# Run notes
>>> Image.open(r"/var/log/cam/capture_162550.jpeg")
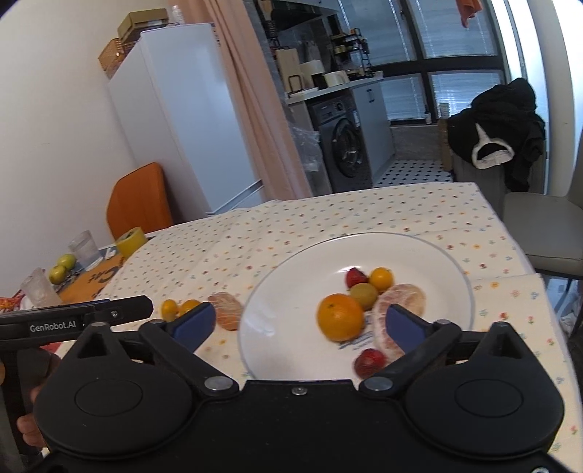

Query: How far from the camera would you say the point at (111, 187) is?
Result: ~1.16 m
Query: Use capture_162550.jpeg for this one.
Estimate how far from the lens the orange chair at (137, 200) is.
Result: ~1.12 m
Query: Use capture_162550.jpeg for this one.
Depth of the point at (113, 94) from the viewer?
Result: ~1.00 m
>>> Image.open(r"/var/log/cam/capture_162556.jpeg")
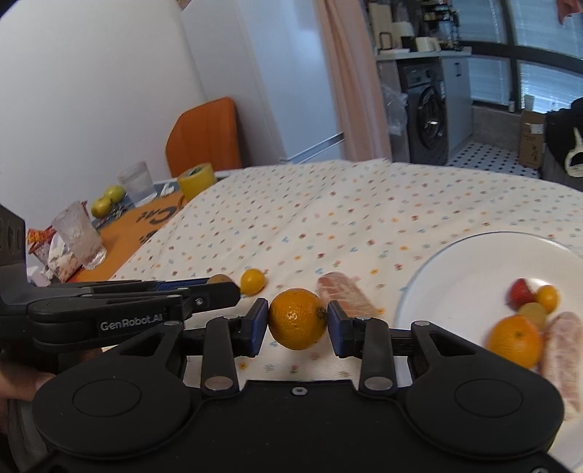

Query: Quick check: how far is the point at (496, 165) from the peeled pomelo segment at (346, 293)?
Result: ~2.22 m
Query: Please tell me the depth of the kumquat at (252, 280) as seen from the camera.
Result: ~0.26 m
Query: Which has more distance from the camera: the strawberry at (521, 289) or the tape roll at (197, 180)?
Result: the tape roll
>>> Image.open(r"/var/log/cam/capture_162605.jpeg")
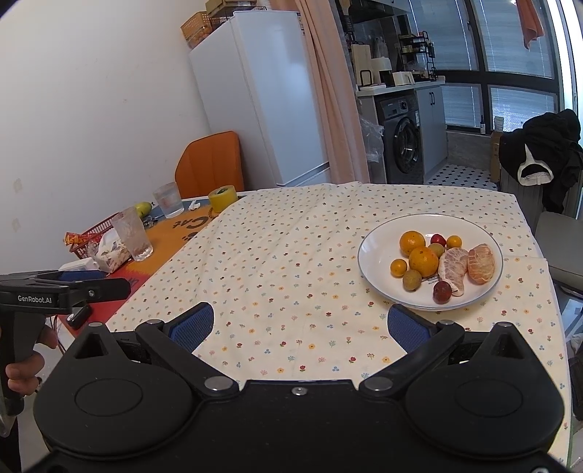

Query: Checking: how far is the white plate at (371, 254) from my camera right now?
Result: ~0.39 m
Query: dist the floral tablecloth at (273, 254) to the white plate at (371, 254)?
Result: ~0.18 m
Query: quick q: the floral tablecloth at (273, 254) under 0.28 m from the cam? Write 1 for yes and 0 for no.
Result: 0
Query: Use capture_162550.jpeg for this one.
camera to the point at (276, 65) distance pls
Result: ~1.40 m
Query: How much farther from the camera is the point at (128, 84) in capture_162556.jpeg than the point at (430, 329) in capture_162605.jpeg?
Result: 0.83 m
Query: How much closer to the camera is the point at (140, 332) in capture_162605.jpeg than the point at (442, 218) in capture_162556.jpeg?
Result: 0.21 m
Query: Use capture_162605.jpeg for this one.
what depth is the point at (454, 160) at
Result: ~2.45 m
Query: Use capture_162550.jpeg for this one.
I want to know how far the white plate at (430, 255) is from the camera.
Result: ~0.24 m
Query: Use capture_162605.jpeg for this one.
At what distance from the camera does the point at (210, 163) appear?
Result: ~1.32 m
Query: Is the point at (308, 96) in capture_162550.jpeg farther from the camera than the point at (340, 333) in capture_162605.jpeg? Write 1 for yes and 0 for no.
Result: 1
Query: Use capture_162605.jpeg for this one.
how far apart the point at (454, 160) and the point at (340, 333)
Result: ~2.82 m
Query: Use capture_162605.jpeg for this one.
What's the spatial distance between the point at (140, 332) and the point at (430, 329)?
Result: ~0.10 m
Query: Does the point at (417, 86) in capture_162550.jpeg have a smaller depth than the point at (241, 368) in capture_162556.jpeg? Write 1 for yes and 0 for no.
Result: 0
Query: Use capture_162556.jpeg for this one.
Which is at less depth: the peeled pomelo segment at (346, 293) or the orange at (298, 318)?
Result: the orange
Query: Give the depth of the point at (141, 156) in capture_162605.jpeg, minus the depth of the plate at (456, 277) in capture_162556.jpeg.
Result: 1.02 m
